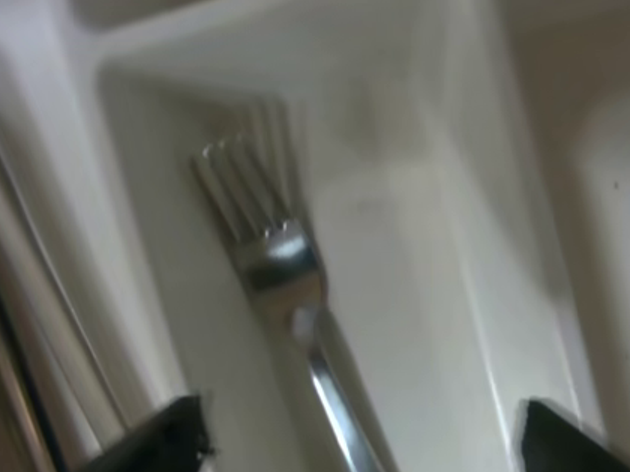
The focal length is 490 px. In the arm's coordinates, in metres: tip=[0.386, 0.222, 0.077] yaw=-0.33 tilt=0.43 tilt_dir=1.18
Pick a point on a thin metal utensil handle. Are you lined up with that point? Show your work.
Thin metal utensil handle: pixel (342, 420)
Going straight down, the gripper lands at: (352, 341)
Gap right in the image ≈ -0.003 m
Gap up in the image ≈ -0.028 m
Image right, in the arm's axes = (cos(yaw), sin(yaw)) = (cos(-0.33), sin(-0.33)) = (0.946, -0.324)
Image up, in the arm's axes = (-sin(yaw), cos(yaw)) = (0.324, 0.946)
Move = gap right · image right + gap up · image up = -0.003 · (0.946, -0.324) + (-0.028) · (0.324, 0.946) = (-0.012, -0.026) m
Target = tip + move = (0.386, 0.222) + (-0.012, -0.026) = (0.374, 0.196) m
Distance to move = √((-0.012)² + (-0.026)²) = 0.029 m
Lined up (within 0.02 m)? 0.029 ≥ 0.02, so no
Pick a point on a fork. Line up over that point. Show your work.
Fork: pixel (273, 252)
Going straight down, the gripper lands at: (352, 341)
Gap right in the image ≈ -0.027 m
Gap up in the image ≈ 0.032 m
Image right, in the arm's axes = (cos(yaw), sin(yaw)) = (cos(-0.33), sin(-0.33)) = (0.946, -0.324)
Image up, in the arm's axes = (-sin(yaw), cos(yaw)) = (0.324, 0.946)
Move = gap right · image right + gap up · image up = -0.027 · (0.946, -0.324) + 0.032 · (0.324, 0.946) = (-0.015, 0.039) m
Target = tip + move = (0.386, 0.222) + (-0.015, 0.039) = (0.371, 0.261) m
Distance to move = √((-0.015)² + 0.039²) = 0.042 m
Lined up to begin with (within 0.02 m)? 0.042 ≥ 0.02, so no
